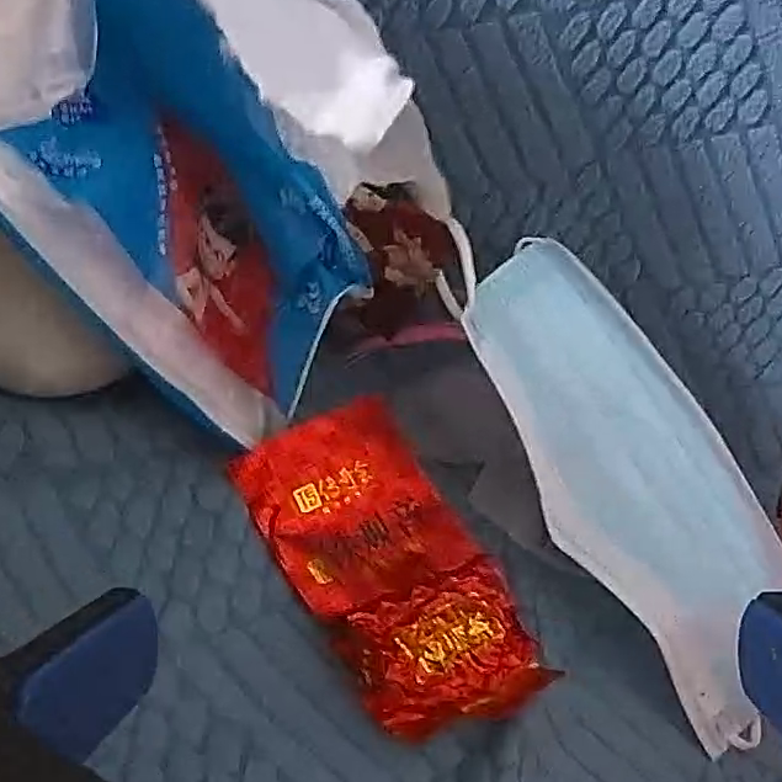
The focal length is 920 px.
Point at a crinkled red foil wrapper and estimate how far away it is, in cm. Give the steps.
Pixel: (361, 532)
Opposite edges: (300, 424), (481, 715)
Size in the image = √((481 - 300)² + (715 - 424)²) = 343 px
Real size ≈ 9.9 cm
Depth = focal length × real size / size in the image = 920 × 9.9 / 343 = 26.6 cm
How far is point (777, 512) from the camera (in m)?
0.389
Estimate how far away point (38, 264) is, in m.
0.187
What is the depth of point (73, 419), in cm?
24.1
